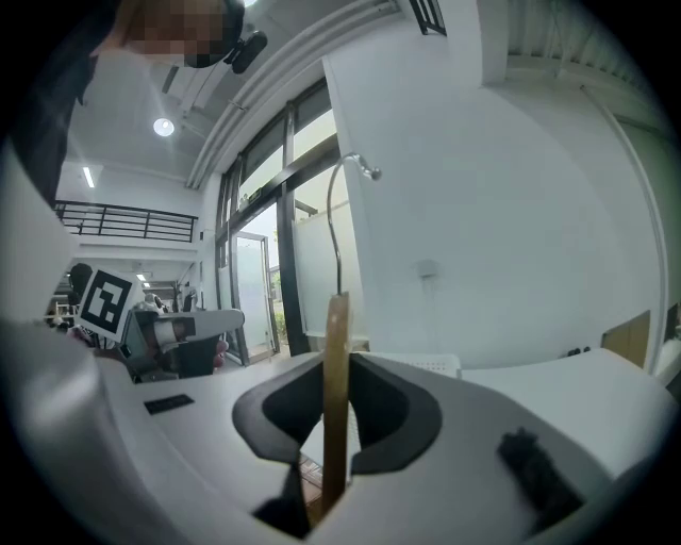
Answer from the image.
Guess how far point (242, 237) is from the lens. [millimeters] 2805 millimeters
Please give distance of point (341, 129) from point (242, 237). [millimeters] 2654 millimeters
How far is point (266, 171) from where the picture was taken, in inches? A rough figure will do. 92 inches
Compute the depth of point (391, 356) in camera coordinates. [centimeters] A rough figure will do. 51 centimeters
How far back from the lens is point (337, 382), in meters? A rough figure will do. 0.08 meters
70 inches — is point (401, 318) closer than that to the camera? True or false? true
